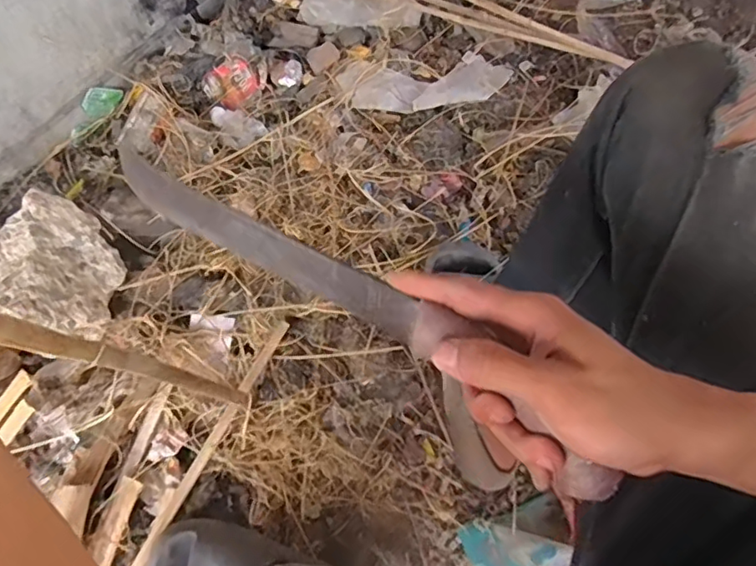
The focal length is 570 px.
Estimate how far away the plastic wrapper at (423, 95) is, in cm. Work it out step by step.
Opposite edges: (338, 90), (512, 75)
Actual size ≈ 31.8 cm
Apparent size = √((512 − 338)² + (90 − 75)²) = 175 px
Distance from the camera = focal length × actual size / apparent size = 570 × 31.8 / 175 = 103.6 cm
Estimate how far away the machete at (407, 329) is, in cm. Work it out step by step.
Opposite edges: (121, 142), (617, 481)
Actual size ≈ 39.8 cm
Apparent size = √((617 − 121)² + (481 − 142)²) = 601 px
Distance from the camera = focal length × actual size / apparent size = 570 × 39.8 / 601 = 37.7 cm
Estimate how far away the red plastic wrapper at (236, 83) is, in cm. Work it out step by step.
Opposite edges: (207, 95), (248, 62)
Actual size ≈ 10.0 cm
Apparent size = √((248 − 207)² + (95 − 62)²) = 53 px
Distance from the camera = focal length × actual size / apparent size = 570 × 10.0 / 53 = 107.5 cm
